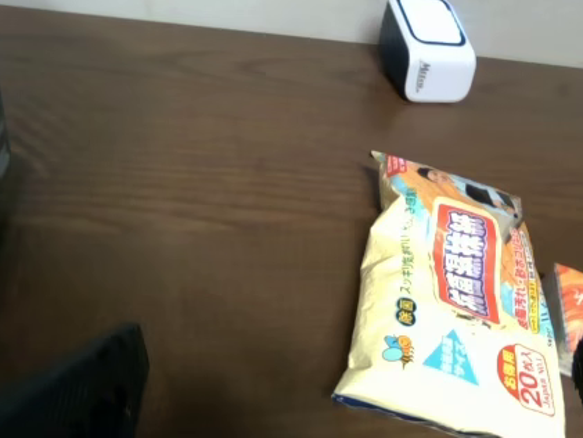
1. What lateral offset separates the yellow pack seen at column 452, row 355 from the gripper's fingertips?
Around 51 millimeters right.
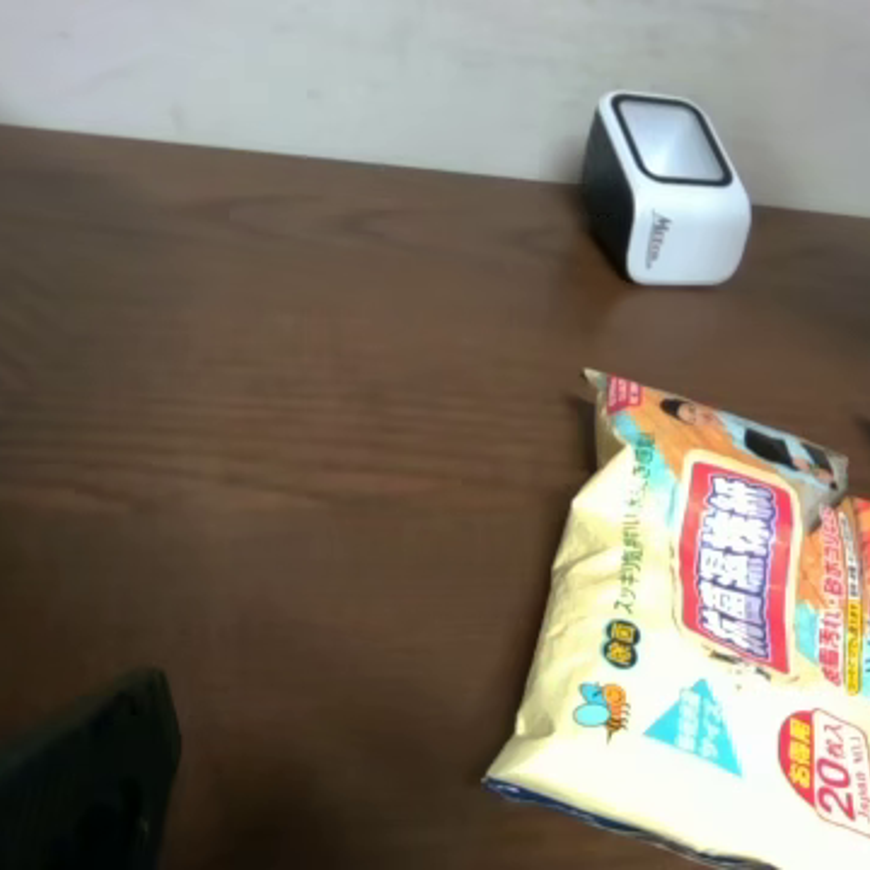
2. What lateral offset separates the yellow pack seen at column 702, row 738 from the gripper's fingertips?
Around 48 millimeters right.
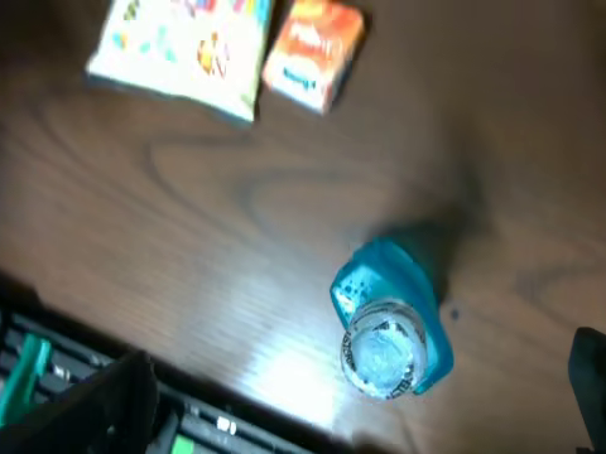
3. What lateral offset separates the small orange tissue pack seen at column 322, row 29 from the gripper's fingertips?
Around 20 millimeters left.
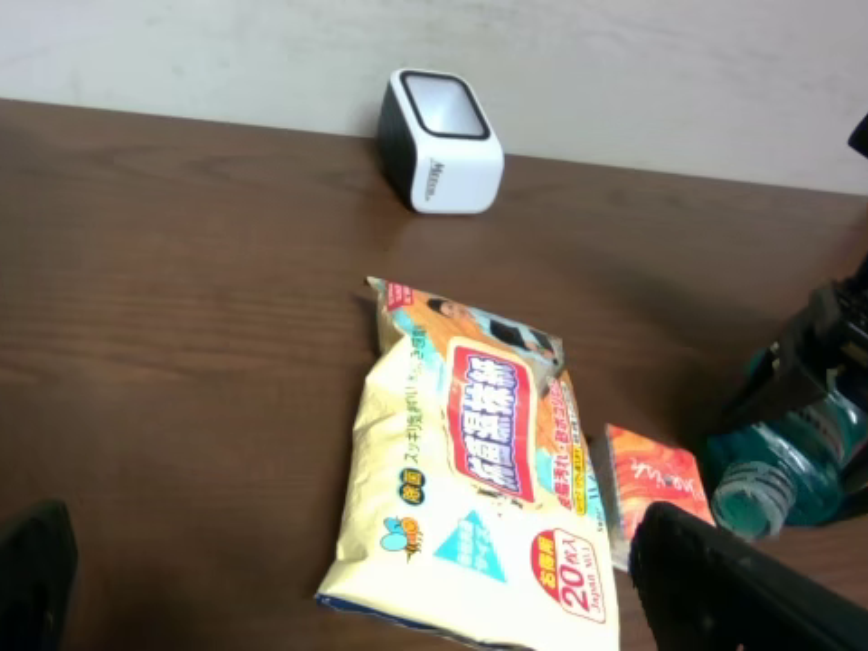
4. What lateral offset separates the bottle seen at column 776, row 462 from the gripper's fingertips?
Around 229 millimeters right.
